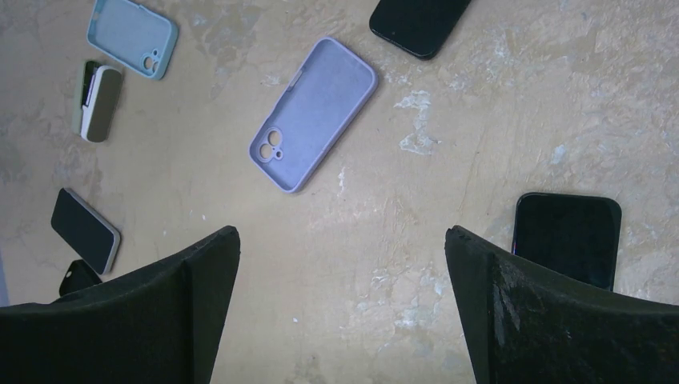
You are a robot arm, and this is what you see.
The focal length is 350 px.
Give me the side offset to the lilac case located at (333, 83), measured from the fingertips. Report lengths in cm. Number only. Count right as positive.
-1
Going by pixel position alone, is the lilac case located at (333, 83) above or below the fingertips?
above
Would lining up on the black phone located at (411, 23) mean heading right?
yes
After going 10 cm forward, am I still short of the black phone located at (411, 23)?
yes
